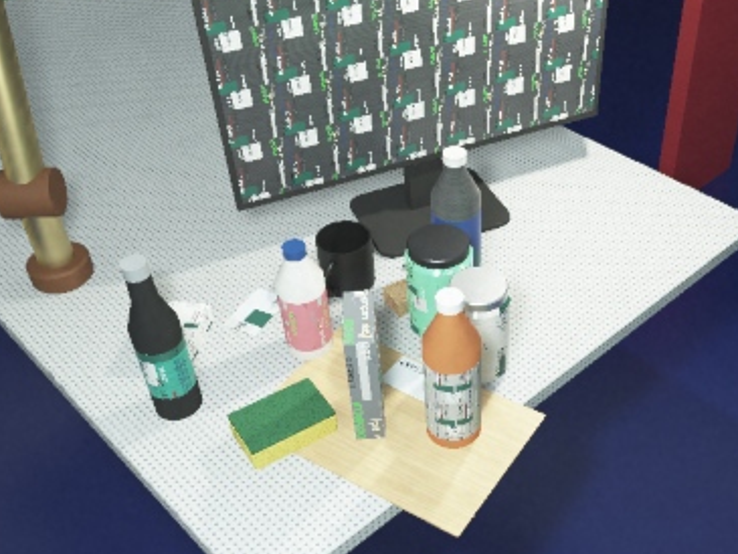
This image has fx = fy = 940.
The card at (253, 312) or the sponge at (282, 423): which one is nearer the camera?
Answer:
The sponge.
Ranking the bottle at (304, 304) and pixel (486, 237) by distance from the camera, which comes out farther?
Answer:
Pixel (486, 237).
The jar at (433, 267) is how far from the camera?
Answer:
3.8 ft.
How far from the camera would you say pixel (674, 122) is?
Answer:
7.7 ft.
